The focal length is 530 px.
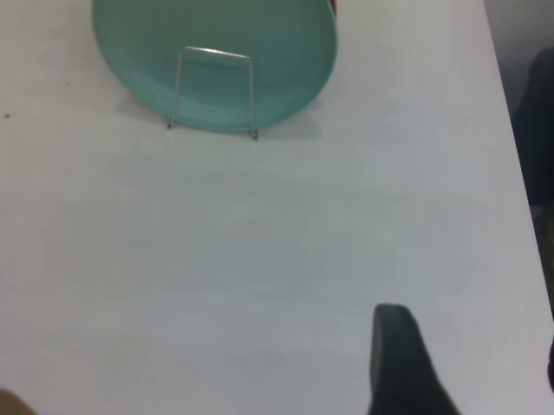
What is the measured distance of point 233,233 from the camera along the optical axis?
1.547 feet

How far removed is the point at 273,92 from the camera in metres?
0.52

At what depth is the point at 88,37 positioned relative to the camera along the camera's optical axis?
567 millimetres

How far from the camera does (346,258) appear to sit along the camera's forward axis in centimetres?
47.4

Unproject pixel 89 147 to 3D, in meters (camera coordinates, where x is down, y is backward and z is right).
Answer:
(-0.061, -0.498, -0.172)

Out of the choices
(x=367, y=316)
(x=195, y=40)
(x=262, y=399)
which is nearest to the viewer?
(x=262, y=399)

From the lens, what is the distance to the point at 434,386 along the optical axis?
0.09 metres

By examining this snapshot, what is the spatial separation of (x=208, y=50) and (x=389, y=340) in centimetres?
44.3

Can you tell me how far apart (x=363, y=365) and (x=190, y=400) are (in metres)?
0.14

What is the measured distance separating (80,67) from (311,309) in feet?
1.12

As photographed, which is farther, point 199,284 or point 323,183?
point 323,183

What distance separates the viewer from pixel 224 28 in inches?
19.57

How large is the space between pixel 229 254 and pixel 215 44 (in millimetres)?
204

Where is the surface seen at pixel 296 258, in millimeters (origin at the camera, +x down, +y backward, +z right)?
(41, -468, 22)

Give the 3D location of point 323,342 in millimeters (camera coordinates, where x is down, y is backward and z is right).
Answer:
(108, -432, 42)

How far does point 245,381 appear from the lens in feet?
1.34

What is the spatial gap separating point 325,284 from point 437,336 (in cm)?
10.3

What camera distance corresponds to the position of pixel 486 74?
0.62 metres

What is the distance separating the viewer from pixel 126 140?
0.51 meters

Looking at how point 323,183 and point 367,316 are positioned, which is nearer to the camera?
point 367,316

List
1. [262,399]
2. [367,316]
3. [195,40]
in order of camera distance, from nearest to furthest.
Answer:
[262,399] → [367,316] → [195,40]

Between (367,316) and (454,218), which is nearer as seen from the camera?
(367,316)

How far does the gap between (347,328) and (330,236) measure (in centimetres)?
8.6
